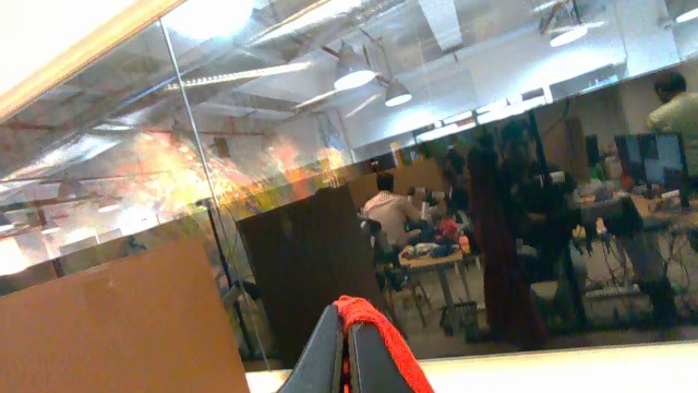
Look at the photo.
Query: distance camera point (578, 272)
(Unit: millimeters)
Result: 617 mm
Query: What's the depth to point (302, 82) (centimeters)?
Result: 77.8 cm
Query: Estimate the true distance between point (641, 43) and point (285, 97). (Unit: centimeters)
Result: 65.2 cm
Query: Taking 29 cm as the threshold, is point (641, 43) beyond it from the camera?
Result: Yep
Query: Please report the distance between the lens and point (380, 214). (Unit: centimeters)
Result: 74.8 cm
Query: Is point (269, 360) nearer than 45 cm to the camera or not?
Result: Nope
